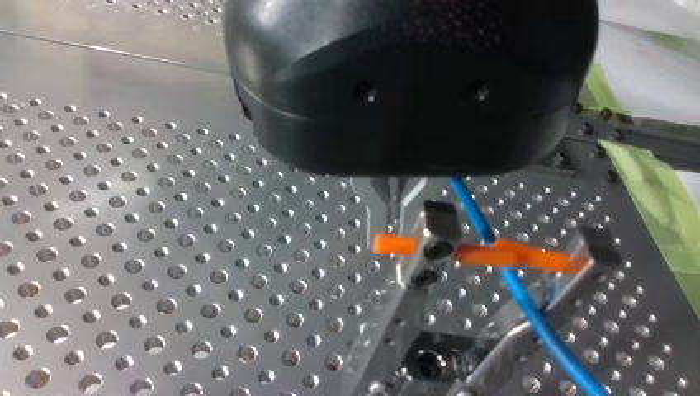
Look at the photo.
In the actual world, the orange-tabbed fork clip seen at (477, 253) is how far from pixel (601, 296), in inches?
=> 10.3 in
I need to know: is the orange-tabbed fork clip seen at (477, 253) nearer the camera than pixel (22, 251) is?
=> Yes
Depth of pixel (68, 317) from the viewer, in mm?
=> 222 mm
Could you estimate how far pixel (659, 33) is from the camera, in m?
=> 0.634 m
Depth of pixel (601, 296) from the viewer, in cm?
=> 30.3 cm
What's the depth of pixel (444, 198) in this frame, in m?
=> 0.329 m
